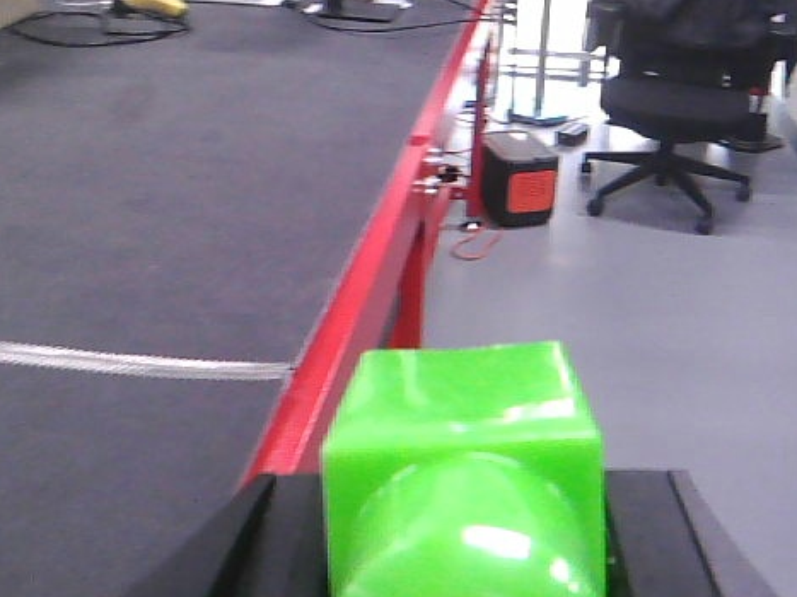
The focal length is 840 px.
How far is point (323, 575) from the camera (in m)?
0.10
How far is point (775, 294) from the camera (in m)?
2.47
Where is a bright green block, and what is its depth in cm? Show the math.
Location: (466, 475)
Opposite edges: (329, 548), (602, 535)
Span in pixels = sqrt((602 - 329)^2 + (548 - 535)^2) = 273 px
Physical span ≈ 3.1 cm
Distance = focal length * physical span / span in pixels = 840 * 3.1 / 273 = 9.5 cm
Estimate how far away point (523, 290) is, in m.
2.40
